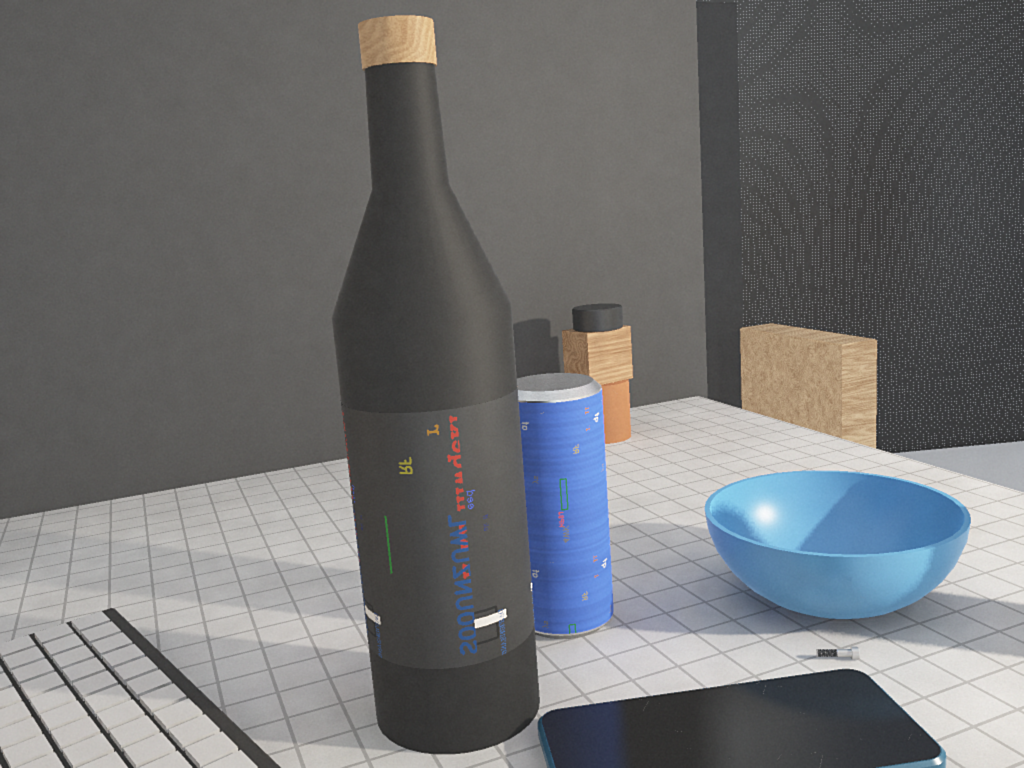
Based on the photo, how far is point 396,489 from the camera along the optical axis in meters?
0.368

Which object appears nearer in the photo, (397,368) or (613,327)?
(397,368)

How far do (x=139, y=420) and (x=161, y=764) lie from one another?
1.531ft

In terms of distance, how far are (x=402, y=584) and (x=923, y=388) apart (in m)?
3.276

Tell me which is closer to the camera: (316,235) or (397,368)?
(397,368)

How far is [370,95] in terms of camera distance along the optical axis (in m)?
0.364

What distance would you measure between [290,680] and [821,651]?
262mm

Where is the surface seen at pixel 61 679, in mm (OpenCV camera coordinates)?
(-218, 143, 444)

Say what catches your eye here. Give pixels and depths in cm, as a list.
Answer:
- can (566, 503): 46.4 cm
- bowl (837, 528): 55.5 cm

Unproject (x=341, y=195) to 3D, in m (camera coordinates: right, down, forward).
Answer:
(-0.152, -0.168, 0.820)

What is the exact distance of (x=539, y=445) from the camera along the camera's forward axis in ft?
1.505

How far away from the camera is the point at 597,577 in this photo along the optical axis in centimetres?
47.9

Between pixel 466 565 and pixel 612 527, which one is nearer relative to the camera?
pixel 466 565

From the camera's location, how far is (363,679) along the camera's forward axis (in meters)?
0.457

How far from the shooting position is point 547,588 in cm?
47.5

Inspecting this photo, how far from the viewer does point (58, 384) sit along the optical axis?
2.474 feet

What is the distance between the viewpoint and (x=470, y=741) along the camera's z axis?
0.390 metres

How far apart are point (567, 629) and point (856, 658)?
0.141 metres
